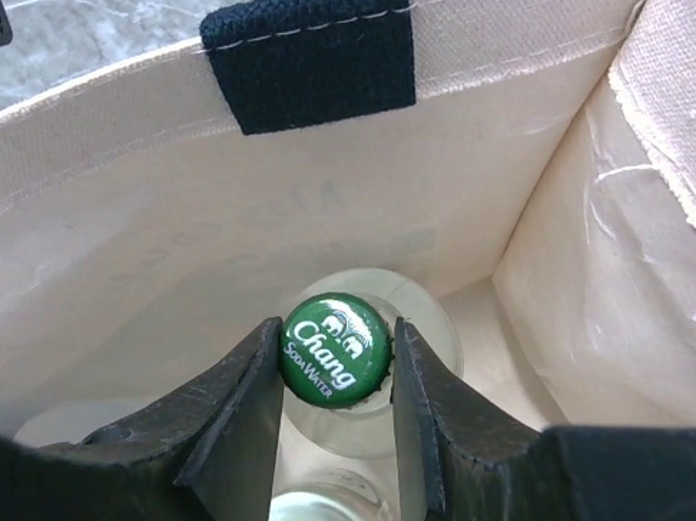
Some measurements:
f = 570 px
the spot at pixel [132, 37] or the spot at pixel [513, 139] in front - The spot at pixel [513, 139].
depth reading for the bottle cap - 12.8 cm.
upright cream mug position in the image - Not in the image.
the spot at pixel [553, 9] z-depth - 10.5 cm.
